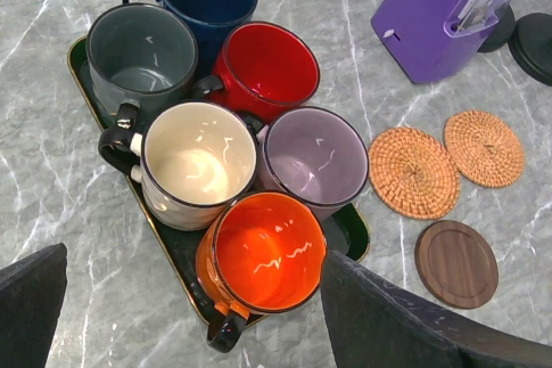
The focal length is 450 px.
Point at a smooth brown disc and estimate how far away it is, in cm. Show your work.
Position in the image: (455, 259)
Endpoints: (423, 231), (489, 297)
Apparent size = √((489 - 423)² + (297 - 231)²) = 93 px
True size ≈ 8.9 cm
Depth = focal length × true size / apparent size = 450 × 8.9 / 93 = 43.1 cm
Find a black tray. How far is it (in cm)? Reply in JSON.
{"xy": [346, 230], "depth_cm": 43.1}
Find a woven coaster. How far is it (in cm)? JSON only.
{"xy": [414, 179], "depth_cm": 46.8}
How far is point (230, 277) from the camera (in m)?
0.386
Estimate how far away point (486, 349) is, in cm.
6.8
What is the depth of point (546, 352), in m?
0.066
